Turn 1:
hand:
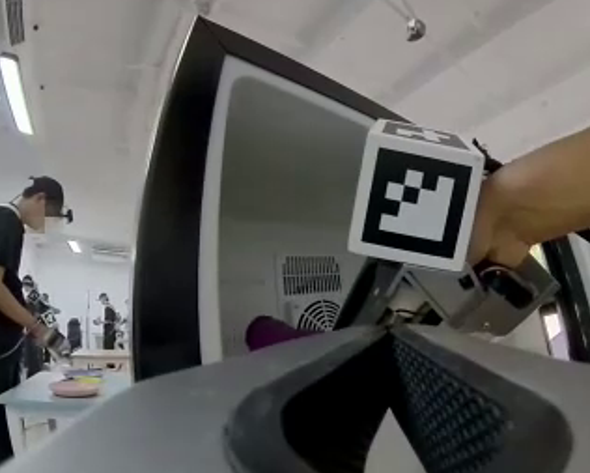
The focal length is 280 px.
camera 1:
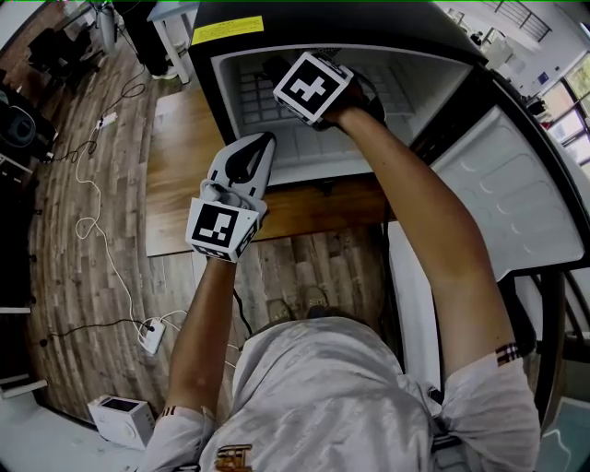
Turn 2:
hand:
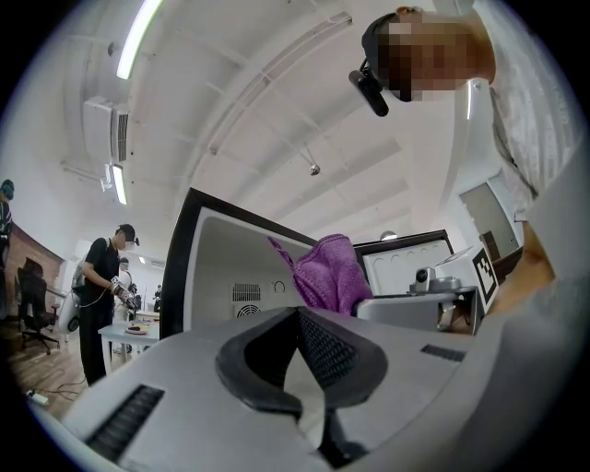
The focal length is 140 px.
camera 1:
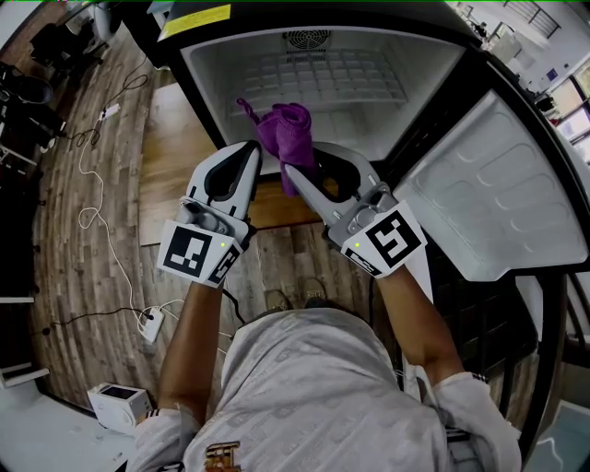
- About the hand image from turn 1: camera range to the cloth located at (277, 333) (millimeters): 237
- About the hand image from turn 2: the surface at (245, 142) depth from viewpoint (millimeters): 2213
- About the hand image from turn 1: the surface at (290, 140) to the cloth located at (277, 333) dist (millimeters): 153
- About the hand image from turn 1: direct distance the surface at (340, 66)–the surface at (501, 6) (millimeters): 1912
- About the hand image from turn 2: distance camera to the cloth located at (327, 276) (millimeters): 130
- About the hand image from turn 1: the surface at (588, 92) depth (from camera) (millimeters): 2174
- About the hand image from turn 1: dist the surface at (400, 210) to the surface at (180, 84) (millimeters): 124
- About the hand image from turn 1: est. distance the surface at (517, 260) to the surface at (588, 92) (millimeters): 4790
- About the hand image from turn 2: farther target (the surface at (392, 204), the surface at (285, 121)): surface at (392, 204)
